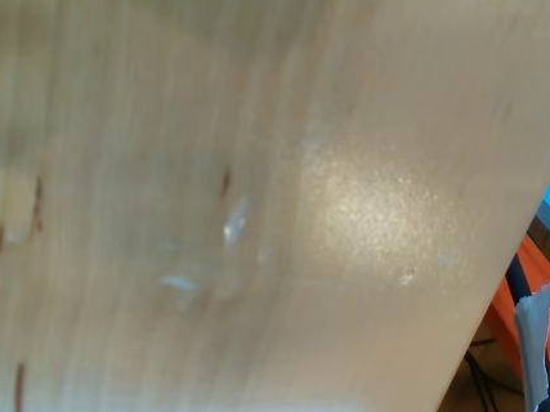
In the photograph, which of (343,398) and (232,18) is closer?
(232,18)

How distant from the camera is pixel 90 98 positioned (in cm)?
10.6

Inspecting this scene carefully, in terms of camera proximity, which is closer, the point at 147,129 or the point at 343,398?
the point at 147,129

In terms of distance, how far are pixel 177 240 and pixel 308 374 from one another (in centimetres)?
4.2

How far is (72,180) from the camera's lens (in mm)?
113

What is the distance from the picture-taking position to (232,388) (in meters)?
0.145

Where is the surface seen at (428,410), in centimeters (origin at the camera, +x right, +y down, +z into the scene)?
(3.2, 4.3, 16.3)

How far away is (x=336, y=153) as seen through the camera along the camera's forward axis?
0.120 metres

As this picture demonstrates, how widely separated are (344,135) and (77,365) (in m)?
0.059

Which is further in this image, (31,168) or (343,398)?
(343,398)

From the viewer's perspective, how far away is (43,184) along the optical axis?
112 mm

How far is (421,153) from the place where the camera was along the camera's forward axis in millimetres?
123

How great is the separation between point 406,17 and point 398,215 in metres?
0.035

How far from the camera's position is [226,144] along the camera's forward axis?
11.5 cm

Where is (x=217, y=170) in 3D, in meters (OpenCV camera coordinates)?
(-0.009, -0.005, 0.117)

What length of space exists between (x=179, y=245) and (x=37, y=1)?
0.138ft

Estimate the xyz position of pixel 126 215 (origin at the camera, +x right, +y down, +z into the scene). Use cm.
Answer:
(-2.2, 0.1, 11.8)

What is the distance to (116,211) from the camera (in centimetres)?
11.7

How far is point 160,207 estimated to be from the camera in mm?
118
